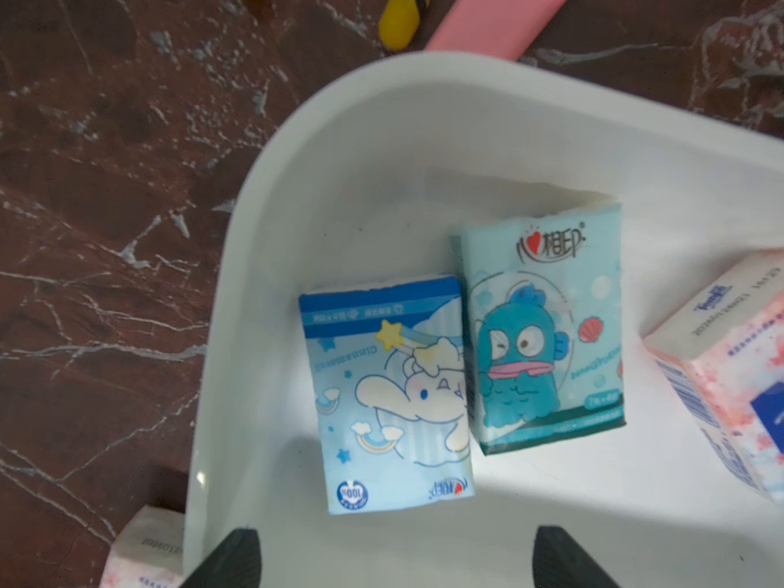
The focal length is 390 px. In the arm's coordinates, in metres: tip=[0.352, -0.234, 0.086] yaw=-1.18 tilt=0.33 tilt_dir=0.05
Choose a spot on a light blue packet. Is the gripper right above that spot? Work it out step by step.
Light blue packet: at (388, 398)
Going straight down, the gripper lands at: (385, 468)
Offset right in the picture ≈ 0.002 m
Offset up in the picture ≈ 0.023 m
Picture right, in the arm's axes = (cos(yaw), sin(yaw)) = (cos(-1.18), sin(-1.18)) = (0.381, -0.925)
Picture up, in the arm's axes = (-sin(yaw), cos(yaw)) = (0.925, 0.381)
Move = offset right × picture right + offset up × picture up = 0.002 × (0.381, -0.925) + 0.023 × (0.925, 0.381) = (0.022, 0.007) m
Target = tip + move = (0.352, -0.234) + (0.022, 0.007) = (0.374, -0.227) m
Distance to move = √(0.022² + 0.007²) = 0.023 m
Lined up (within 0.02 m)? 0.023 ≥ 0.02, so no
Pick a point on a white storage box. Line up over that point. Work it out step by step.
White storage box: at (383, 82)
Going straight down, the gripper lands at: (385, 468)
Offset right in the picture ≈ -0.001 m
Offset up in the picture ≈ 0.099 m
Picture right, in the arm's axes = (cos(yaw), sin(yaw)) = (cos(-1.18), sin(-1.18)) = (0.381, -0.925)
Picture up, in the arm's axes = (-sin(yaw), cos(yaw)) = (0.925, 0.381)
Move = offset right × picture right + offset up × picture up = -0.001 × (0.381, -0.925) + 0.099 × (0.925, 0.381) = (0.091, 0.039) m
Target = tip + move = (0.352, -0.234) + (0.091, 0.039) = (0.443, -0.195) m
Distance to move = √(0.091² + 0.039²) = 0.099 m
Lined up to begin with (within 0.02 m)? 0.099 ≥ 0.02, so no
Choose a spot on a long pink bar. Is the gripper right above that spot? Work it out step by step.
Long pink bar: at (494, 13)
Going straight down, the gripper lands at: (385, 468)
Offset right in the picture ≈ 0.040 m
Offset up in the picture ≈ 0.139 m
Picture right, in the arm's axes = (cos(yaw), sin(yaw)) = (cos(-1.18), sin(-1.18)) = (0.381, -0.925)
Picture up, in the arm's axes = (-sin(yaw), cos(yaw)) = (0.925, 0.381)
Move = offset right × picture right + offset up × picture up = 0.040 × (0.381, -0.925) + 0.139 × (0.925, 0.381) = (0.144, 0.016) m
Target = tip + move = (0.352, -0.234) + (0.144, 0.016) = (0.496, -0.218) m
Distance to move = √(0.144² + 0.016²) = 0.145 m
Lined up (within 0.02 m)? 0.145 ≥ 0.02, so no
